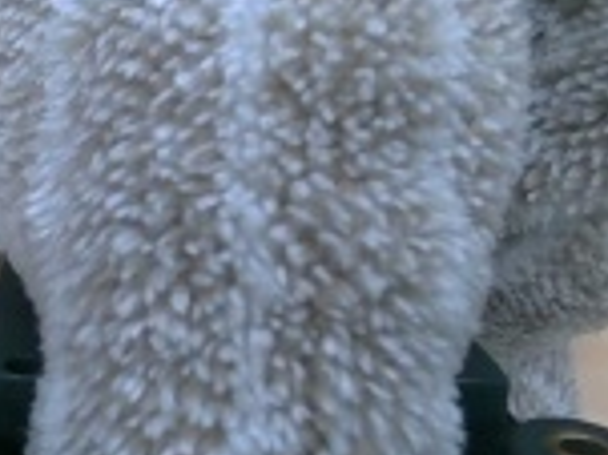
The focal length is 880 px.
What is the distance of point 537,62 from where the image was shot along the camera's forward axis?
80 millimetres

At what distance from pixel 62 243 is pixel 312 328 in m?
0.021

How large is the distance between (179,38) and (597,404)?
4.10 inches

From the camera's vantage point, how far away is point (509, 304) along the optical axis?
96 mm

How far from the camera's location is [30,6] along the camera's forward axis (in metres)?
0.070

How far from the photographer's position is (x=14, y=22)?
0.070 meters

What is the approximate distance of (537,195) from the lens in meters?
0.084

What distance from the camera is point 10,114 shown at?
0.233ft

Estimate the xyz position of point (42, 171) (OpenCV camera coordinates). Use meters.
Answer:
(-0.021, -0.005, 0.069)

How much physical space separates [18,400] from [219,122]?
31mm

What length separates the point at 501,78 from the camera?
0.240 feet

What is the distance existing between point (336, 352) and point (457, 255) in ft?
0.041

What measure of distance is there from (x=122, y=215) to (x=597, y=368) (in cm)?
10.5

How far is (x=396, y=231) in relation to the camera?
6.8 centimetres

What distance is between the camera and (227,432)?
2.53 inches

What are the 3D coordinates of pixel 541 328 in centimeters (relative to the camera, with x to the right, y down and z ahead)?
(2.5, 1.1, 10.0)

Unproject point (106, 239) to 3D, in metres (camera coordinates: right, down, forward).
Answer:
(-0.015, 0.001, 0.066)

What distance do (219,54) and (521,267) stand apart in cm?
4.1
